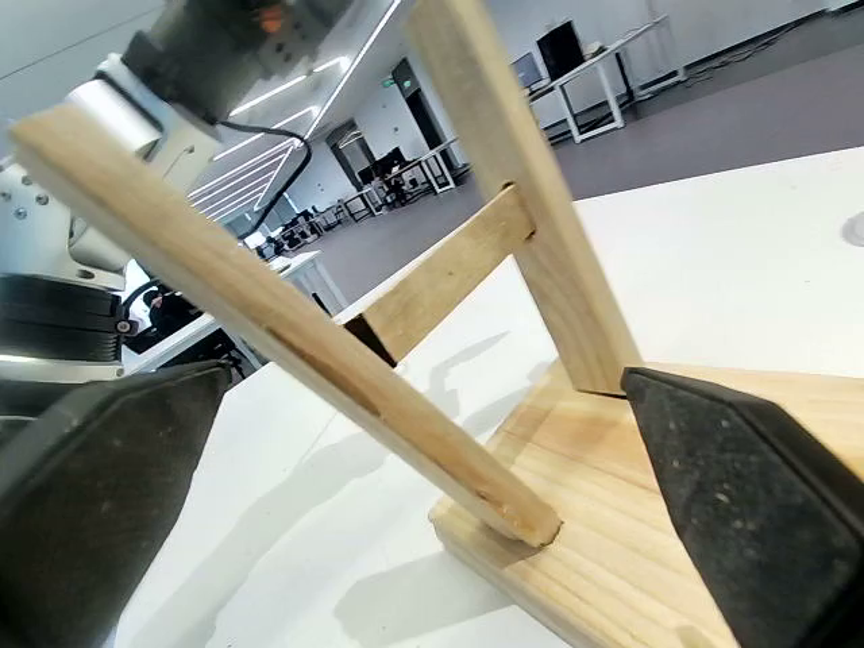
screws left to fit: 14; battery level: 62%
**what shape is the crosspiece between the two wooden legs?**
a flat, straight rectangular strip

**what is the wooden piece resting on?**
it's resting on a white tabletop.

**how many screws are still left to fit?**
14 screws

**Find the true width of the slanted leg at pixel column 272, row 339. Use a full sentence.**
The slanted leg at pixel column 272, row 339 measures 21 millimetres across.

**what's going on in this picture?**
a gripper's dark fingers are close to a partly built wooden piece, with two legs joined by a crossbar on a flat board, and a robot arm and an office behind it.

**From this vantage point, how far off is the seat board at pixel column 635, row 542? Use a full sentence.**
Looking through the camera, the seat board at pixel column 635, row 542 is about 149 millimetres away.

